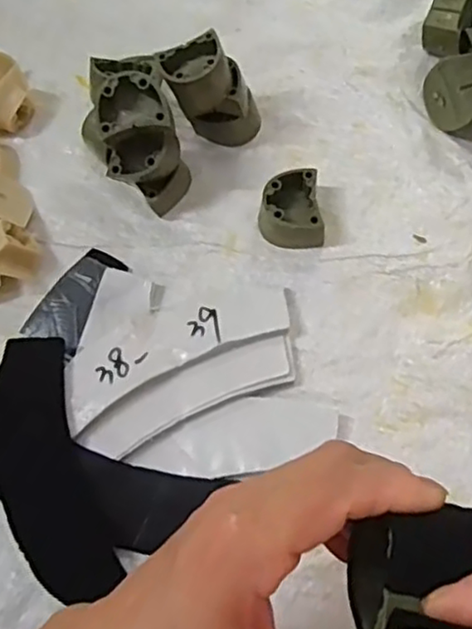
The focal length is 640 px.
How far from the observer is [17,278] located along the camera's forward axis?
44.9cm

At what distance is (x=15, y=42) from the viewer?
516 millimetres

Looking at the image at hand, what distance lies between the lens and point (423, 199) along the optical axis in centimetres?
42.4

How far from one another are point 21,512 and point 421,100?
0.373 m

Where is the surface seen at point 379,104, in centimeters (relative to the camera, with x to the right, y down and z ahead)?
(10.8, -15.7, 45.7)

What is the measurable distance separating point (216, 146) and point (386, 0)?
0.190 m

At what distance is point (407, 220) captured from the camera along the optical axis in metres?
0.422

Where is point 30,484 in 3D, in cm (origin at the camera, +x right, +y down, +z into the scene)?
(-11.0, 8.9, 37.9)

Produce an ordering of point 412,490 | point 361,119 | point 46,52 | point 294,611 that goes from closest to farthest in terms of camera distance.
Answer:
1. point 412,490
2. point 294,611
3. point 361,119
4. point 46,52

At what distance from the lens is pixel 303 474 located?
244 mm

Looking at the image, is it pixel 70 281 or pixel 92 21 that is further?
pixel 92 21

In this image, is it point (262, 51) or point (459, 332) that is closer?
point (459, 332)

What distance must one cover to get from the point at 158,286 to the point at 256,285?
0.065 metres

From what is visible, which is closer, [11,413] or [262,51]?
[11,413]

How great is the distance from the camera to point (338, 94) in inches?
18.37

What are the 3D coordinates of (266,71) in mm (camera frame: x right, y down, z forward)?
(23, -190, 480)

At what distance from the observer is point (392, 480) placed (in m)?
0.235

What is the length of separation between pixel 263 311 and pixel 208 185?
111mm

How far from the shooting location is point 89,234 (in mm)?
457

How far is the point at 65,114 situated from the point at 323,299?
0.254 metres

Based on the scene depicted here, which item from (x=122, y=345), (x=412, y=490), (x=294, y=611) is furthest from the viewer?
(x=122, y=345)

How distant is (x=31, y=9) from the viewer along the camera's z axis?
1.711 ft

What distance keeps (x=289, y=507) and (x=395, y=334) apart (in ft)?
0.662
